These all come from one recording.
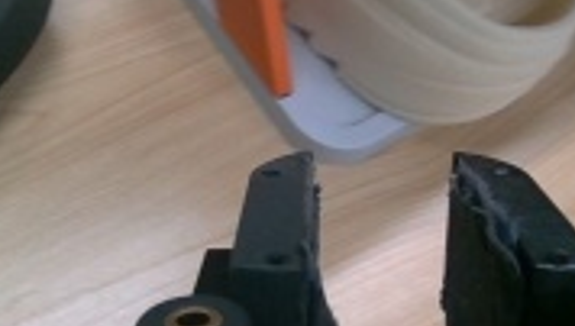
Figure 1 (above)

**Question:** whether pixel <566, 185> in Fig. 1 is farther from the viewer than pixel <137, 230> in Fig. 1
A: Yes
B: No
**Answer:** A

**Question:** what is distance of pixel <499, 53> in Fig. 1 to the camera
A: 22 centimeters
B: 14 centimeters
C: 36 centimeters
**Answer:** A

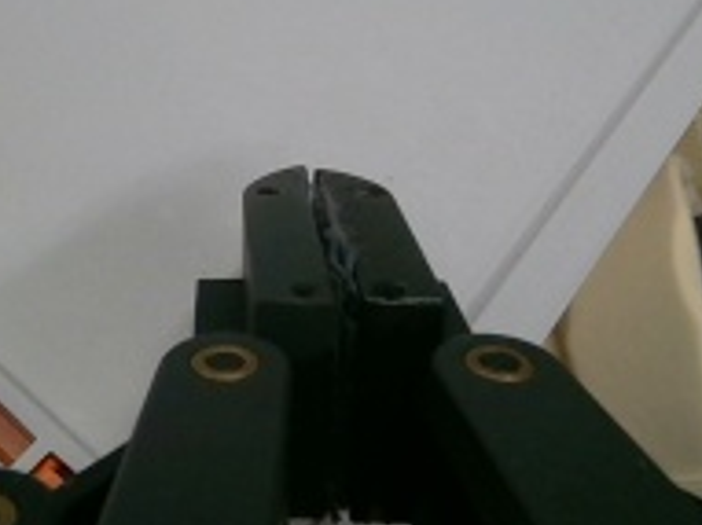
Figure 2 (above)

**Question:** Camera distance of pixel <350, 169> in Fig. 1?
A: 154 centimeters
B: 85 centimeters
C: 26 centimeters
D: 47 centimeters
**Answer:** C

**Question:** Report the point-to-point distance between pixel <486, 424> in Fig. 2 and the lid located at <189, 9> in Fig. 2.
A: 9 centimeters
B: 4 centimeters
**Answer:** A

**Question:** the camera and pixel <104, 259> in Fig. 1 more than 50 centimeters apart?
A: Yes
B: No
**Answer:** B

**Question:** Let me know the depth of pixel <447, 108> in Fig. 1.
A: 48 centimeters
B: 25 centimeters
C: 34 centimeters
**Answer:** B

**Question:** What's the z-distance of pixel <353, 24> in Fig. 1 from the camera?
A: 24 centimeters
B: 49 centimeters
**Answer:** A

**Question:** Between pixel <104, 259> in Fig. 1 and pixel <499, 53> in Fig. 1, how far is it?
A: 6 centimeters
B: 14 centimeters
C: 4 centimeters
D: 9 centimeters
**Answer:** B

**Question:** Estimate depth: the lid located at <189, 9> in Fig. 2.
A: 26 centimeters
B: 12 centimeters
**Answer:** B

